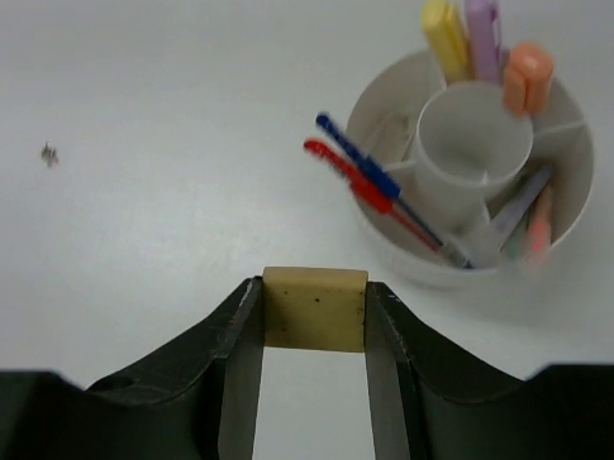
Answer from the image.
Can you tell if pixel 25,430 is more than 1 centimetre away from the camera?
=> Yes
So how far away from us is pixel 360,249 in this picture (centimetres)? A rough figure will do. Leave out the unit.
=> 37
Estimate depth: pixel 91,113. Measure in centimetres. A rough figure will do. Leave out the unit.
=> 43
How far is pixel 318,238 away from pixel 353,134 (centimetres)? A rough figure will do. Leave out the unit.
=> 10
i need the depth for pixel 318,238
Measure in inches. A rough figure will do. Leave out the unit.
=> 15
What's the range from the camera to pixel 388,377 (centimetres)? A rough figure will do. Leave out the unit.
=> 9
